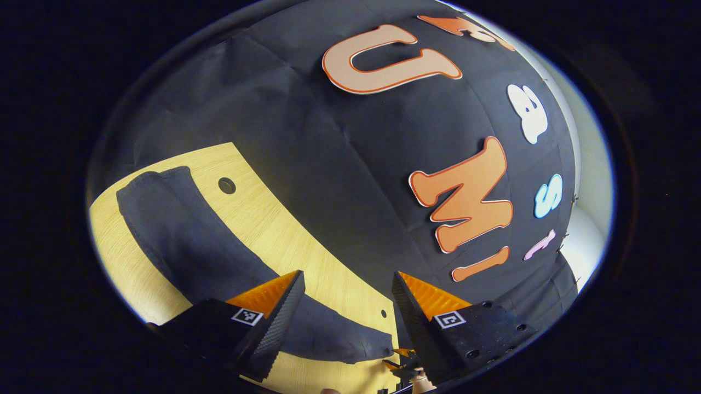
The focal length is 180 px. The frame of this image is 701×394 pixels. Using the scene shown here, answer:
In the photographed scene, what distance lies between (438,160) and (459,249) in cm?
36.7

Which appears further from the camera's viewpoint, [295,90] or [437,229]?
[437,229]

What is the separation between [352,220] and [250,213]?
0.309 metres

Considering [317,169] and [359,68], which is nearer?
[359,68]

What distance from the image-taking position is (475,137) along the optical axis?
1.046 ft

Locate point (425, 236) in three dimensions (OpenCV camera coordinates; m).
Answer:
(0.238, 0.128, 0.500)

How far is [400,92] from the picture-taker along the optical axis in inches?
12.03

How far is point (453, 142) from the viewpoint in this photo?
340mm

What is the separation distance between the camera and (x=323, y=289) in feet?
1.669

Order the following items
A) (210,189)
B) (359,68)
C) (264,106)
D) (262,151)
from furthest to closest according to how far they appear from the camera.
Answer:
(262,151) → (264,106) → (210,189) → (359,68)

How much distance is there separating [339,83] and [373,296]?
95.7cm

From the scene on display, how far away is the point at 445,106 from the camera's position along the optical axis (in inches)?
11.79

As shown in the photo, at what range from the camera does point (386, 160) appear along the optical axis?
15.92 inches

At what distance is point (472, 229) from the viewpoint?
446 mm

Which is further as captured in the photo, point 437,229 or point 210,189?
point 437,229

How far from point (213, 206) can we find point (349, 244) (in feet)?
1.515

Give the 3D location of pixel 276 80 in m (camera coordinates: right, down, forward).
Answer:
(-0.203, -0.379, 0.346)

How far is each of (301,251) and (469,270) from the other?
0.670 m

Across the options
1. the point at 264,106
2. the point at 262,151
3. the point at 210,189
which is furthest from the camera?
the point at 262,151

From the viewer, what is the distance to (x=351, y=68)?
0.293 meters

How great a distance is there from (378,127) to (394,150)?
0.231 feet

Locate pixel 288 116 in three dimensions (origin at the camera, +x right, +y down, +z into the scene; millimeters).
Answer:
(-163, -257, 403)

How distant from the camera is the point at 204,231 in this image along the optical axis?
0.269 meters
